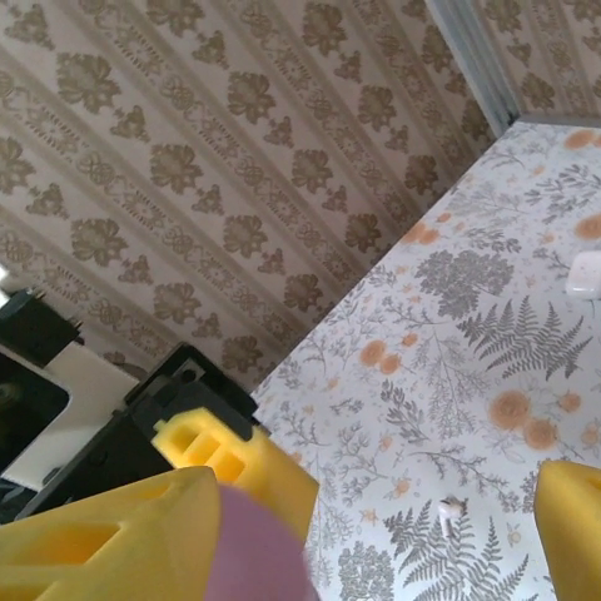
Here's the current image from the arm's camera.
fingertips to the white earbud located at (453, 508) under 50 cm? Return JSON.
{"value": true}
